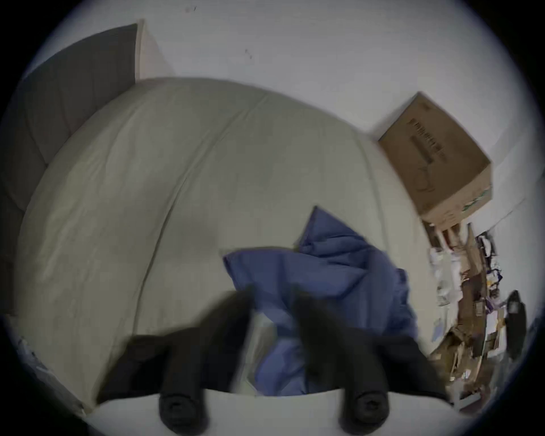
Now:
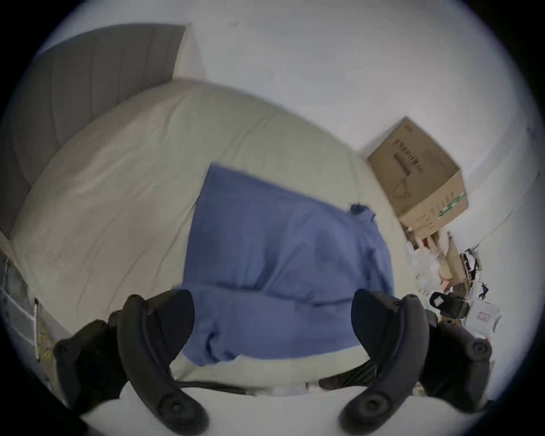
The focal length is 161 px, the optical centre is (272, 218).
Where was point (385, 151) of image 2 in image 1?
[399, 130]
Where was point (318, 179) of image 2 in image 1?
[325, 196]
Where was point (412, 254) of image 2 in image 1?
[436, 264]
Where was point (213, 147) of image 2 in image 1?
[160, 184]
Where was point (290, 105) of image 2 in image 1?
[279, 86]
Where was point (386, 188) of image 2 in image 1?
[404, 178]
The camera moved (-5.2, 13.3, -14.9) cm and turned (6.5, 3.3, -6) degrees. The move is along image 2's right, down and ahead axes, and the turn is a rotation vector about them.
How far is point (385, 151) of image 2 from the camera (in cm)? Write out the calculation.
In image 1: (399, 130)
Lens distortion: too large to triangulate
Estimated depth ≈ 93.4 cm
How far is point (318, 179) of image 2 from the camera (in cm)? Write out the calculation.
In image 1: (325, 196)
Lens distortion: small
Corrected for the turn = (325, 196) rotated by (-6.5, -3.3, 6) degrees = (316, 220)
Disparity in y = 220 − 179 = 41 px
Pixels from centre = 220 − 218 = 2 px
Depth = (focal length × move down − pixels from centre × move ahead) / disparity = (161 × 13.3 − 2 × (-14.9)) / 41 = (2141.3 − (-29.8)) / 41 = 2171.1 / 41 = 53.0 cm
